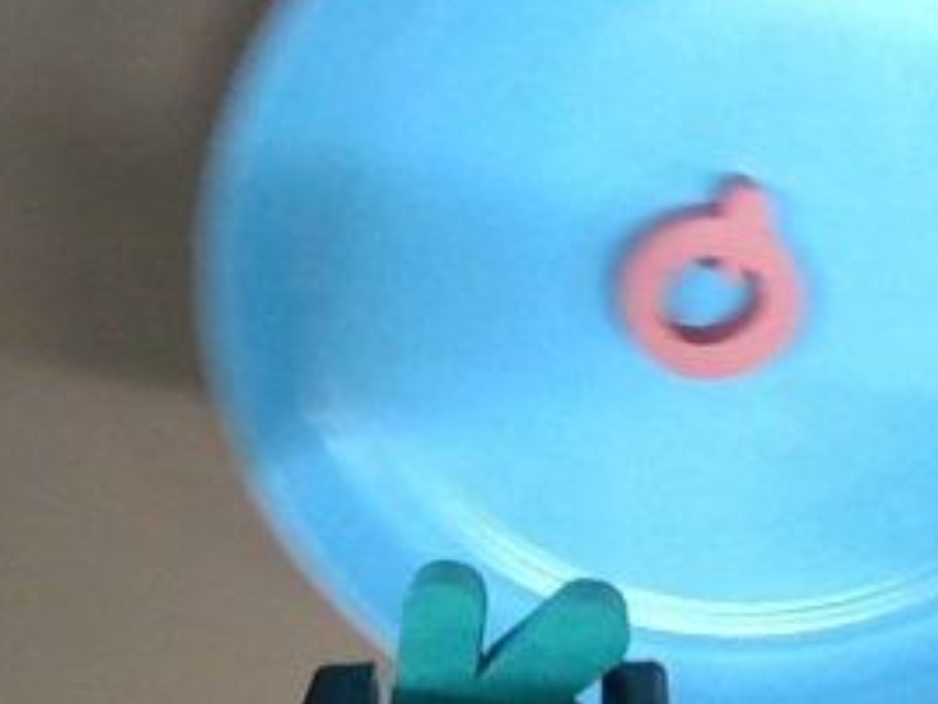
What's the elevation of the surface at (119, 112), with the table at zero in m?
0.000 metres
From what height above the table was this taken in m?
0.229 metres
